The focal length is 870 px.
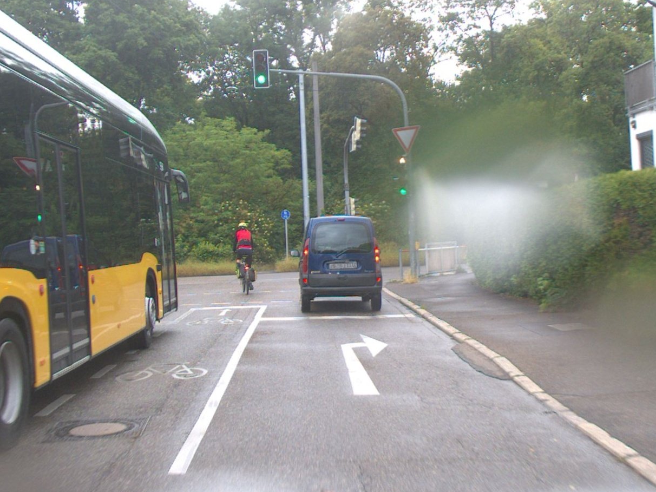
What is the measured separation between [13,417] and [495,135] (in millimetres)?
50739

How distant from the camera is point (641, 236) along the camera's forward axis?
12.4 m

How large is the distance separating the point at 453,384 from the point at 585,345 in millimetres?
2529

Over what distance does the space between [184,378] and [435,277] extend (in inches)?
713

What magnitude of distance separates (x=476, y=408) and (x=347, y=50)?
4560 centimetres

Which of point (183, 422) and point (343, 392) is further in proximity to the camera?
point (343, 392)

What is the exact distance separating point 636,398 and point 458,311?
8035mm

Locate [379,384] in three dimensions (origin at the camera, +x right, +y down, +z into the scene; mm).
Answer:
(522, 1335, 8878)

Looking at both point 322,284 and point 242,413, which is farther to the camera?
point 322,284

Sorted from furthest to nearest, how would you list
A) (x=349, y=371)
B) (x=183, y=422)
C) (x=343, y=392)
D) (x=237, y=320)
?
(x=237, y=320), (x=349, y=371), (x=343, y=392), (x=183, y=422)

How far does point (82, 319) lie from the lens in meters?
8.94

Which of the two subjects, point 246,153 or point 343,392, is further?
point 246,153

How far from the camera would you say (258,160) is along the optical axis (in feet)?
156

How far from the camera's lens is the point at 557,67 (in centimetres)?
5611

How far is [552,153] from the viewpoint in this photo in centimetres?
4768

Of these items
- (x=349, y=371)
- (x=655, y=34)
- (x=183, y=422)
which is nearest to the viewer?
(x=183, y=422)

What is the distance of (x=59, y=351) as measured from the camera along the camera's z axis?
8093 mm

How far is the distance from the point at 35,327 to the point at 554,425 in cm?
431

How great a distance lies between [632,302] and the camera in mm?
12187

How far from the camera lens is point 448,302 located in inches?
694

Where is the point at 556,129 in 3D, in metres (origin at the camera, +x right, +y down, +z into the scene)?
(14.62, -7.14, 55.04)

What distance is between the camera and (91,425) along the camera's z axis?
7357mm

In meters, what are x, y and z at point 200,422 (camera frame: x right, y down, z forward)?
(-1.05, 1.39, 7.33)
